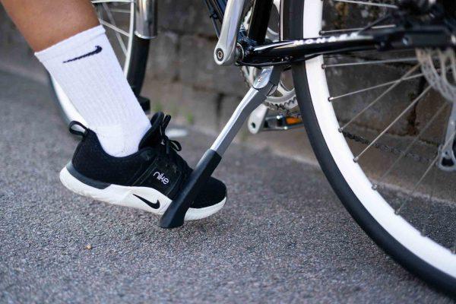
Distance from the sock cuff located at <70, 43> to the white crew sock located at <97, 90> (cm)? Number only. 9
Estimate how far from the lens the black sneaker is. I need it in cm. Number only. 141
From the camera, how far is the sock cuff (cm)? Number only. 133
Tell me whether the point at <451, 185> is closer to the camera than the white crew sock. No.
Work out how far the point at <410, 132> is from the camera's viewpoint. I need it in cm. Number only. 171
Depth ordering question: the point at <229, 172> in front of the point at <43, 39> relative to the camera? No.
What's the distance between the black sneaker located at <139, 173> and the point at <229, 172> (cm)? Number only. 49
Quick check: how far is the point at <43, 39> from the point at <451, 185> (cm)? Number only. 82
